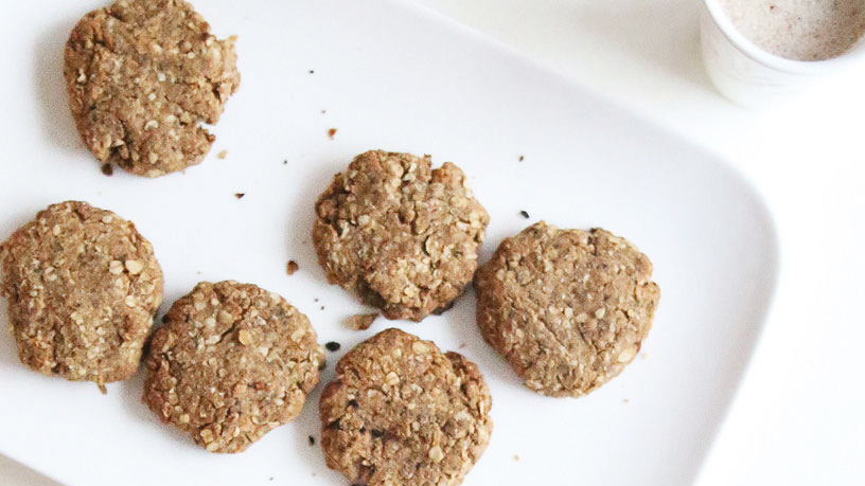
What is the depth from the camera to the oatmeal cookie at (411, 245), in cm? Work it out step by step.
Edge pixels: (313, 224), (488, 223)
Real span parallel to the image plane ≈ 7.0 cm
Span in the image = √((488 − 313)² + (224 − 223)²) = 175 px
Focal length ≈ 2010 px
Depth = focal length × real span ÷ span in the image = 2010 × 7.0 ÷ 175 = 80.4 cm
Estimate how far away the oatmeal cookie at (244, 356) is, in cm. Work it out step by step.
Edge pixels: (278, 295), (184, 432)
Real span parallel to the image plane ≈ 6.6 cm
Span in the image = √((278 − 184)² + (432 − 295)²) = 166 px
Depth = focal length × real span ÷ span in the image = 2010 × 6.6 ÷ 166 = 79.9 cm
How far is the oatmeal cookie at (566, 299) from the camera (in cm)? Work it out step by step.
Edge pixels: (475, 296), (660, 296)
Real span parallel to the image plane ≈ 7.3 cm
Span in the image = 660 − 475 = 185 px
Depth = focal length × real span ÷ span in the image = 2010 × 7.3 ÷ 185 = 79.3 cm
